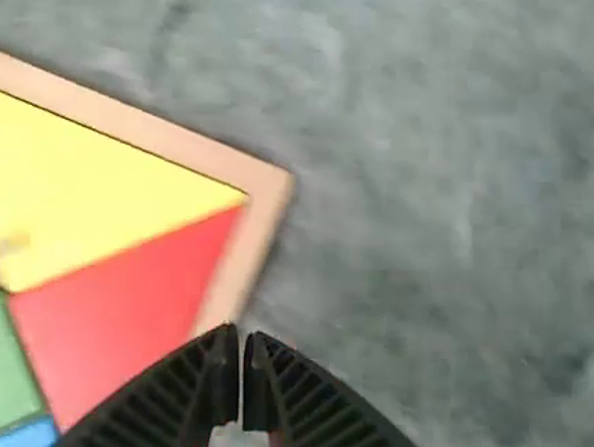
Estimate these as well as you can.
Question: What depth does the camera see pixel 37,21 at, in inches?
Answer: 7.0 in

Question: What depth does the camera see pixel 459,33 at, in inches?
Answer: 7.4 in

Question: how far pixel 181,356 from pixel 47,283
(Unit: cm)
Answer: 7.1 cm

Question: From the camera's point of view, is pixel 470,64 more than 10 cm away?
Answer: yes

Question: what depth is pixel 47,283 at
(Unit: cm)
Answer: 16.6 cm

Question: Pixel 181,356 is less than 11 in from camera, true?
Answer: yes

